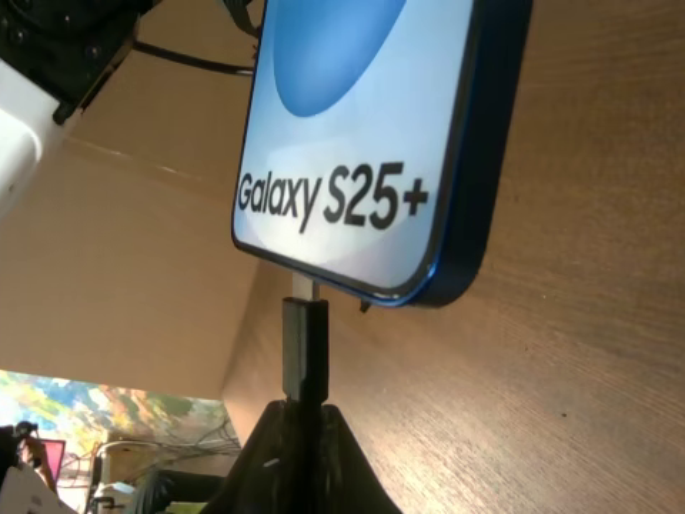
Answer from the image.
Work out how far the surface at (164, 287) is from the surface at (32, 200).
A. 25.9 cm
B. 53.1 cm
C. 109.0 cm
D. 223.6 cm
A
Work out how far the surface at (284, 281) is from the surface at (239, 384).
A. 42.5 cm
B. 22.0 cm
B
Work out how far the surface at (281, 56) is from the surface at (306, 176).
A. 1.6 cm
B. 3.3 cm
B
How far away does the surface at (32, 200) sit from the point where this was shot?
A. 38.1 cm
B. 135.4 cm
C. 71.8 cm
C
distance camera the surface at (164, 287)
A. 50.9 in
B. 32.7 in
B
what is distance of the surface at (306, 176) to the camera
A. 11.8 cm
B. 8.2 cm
B
